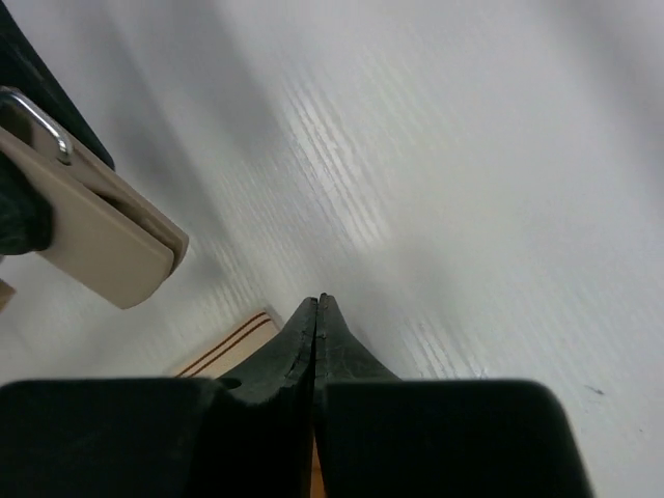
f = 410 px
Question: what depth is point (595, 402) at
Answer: Somewhere near 17.1 cm.

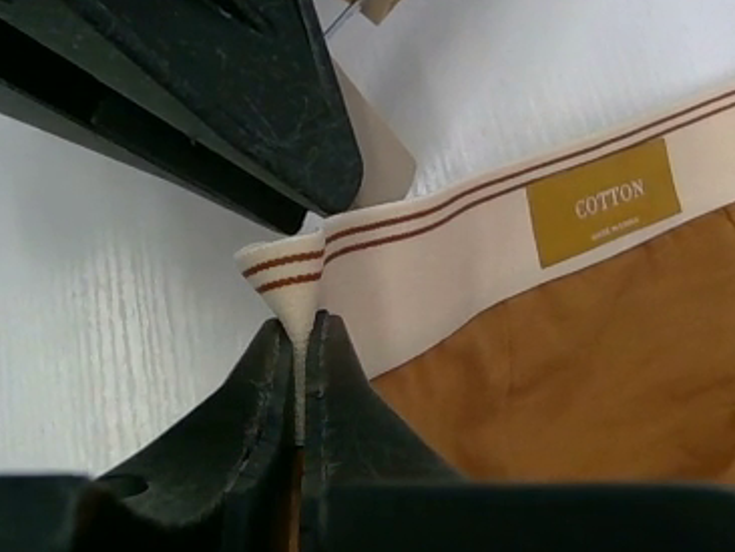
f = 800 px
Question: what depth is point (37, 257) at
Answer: Somewhere near 25.0 cm.

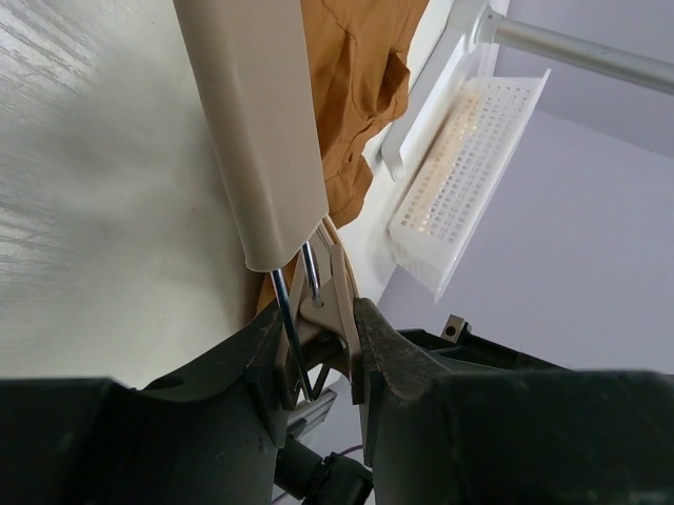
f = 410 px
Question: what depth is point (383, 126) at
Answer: Somewhere near 35.0 cm.

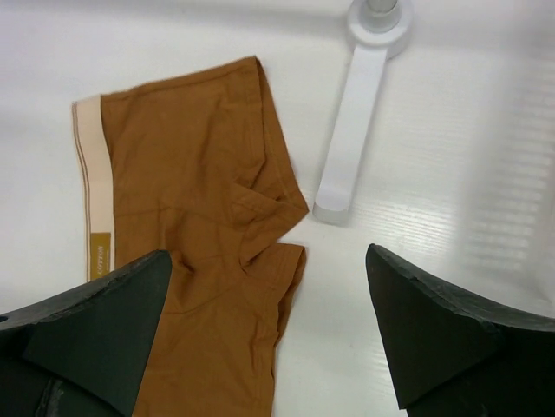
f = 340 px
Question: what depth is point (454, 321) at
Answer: Somewhere near 7.6 cm.

